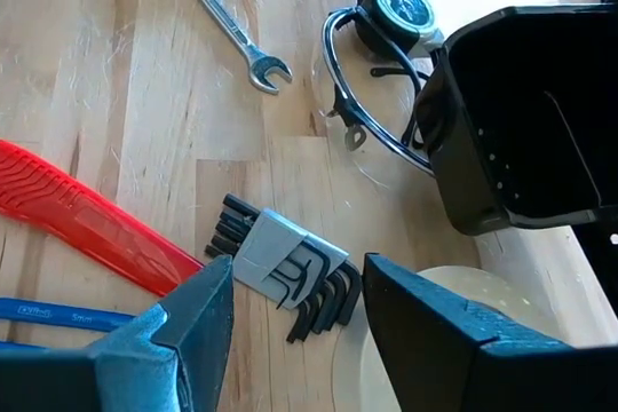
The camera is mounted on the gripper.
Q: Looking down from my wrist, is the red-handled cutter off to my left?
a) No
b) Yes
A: b
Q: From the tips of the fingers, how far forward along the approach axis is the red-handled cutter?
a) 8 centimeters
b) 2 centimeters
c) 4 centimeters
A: a
